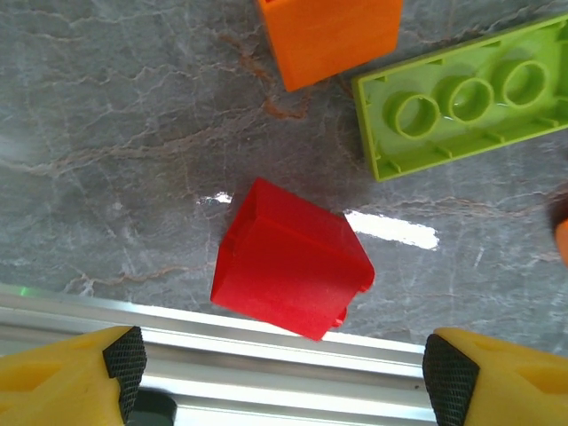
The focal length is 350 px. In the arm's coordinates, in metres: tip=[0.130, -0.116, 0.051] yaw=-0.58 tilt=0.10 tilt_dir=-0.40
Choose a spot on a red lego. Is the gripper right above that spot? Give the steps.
Red lego: pixel (293, 261)
Spot straight below the gripper: (280, 312)
Error right in the image ≈ 0.004 m
Error up in the image ≈ 0.018 m
Image right, in the arm's axes = (cos(yaw), sin(yaw)) = (cos(-0.58), sin(-0.58)) = (0.836, -0.548)
Image up, in the arm's axes = (-sin(yaw), cos(yaw)) = (0.548, 0.836)
Move = error right × image right + error up × image up = 0.004 × (0.836, -0.548) + 0.018 × (0.548, 0.836) = (0.013, 0.013) m
Target = tip + move = (0.130, -0.116) + (0.013, 0.013) = (0.143, -0.103) m
Length of the move = √(0.013² + 0.013²) = 0.018 m
Lined up (within 0.02 m)? 0.018 < 0.02, so yes
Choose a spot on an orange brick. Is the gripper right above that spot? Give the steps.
Orange brick: pixel (320, 37)
Spot straight below the gripper: (280, 312)
Error right in the image ≈ 0.012 m
Error up in the image ≈ 0.073 m
Image right, in the arm's axes = (cos(yaw), sin(yaw)) = (cos(-0.58), sin(-0.58)) = (0.836, -0.548)
Image up, in the arm's axes = (-sin(yaw), cos(yaw)) = (0.548, 0.836)
Move = error right × image right + error up × image up = 0.012 × (0.836, -0.548) + 0.073 × (0.548, 0.836) = (0.050, 0.054) m
Target = tip + move = (0.130, -0.116) + (0.050, 0.054) = (0.180, -0.062) m
Length of the move = √(0.050² + 0.054²) = 0.074 m
Lined up (within 0.02 m)? 0.074 ≥ 0.02, so no
